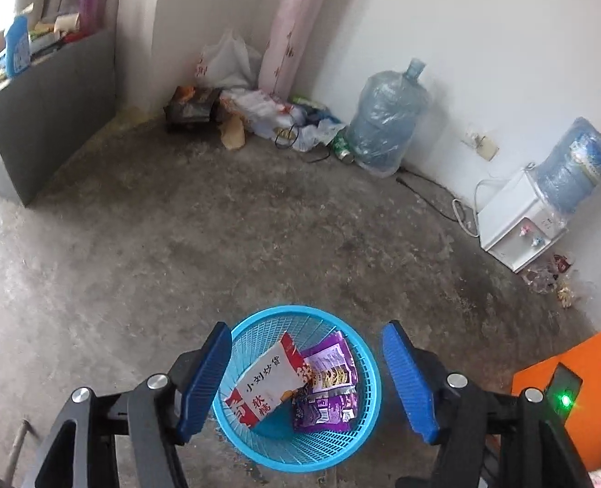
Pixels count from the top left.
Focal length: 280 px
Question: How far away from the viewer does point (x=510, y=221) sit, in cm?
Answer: ~92.6 centimeters

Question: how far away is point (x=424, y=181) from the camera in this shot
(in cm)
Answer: ~120.9 centimeters

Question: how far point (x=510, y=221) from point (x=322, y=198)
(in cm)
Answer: ~78.9 centimeters

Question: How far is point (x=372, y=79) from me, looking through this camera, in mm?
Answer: ~922 millimeters

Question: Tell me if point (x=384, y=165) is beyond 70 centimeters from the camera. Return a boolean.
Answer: true

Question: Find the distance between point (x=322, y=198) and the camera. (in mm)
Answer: ~918 millimeters

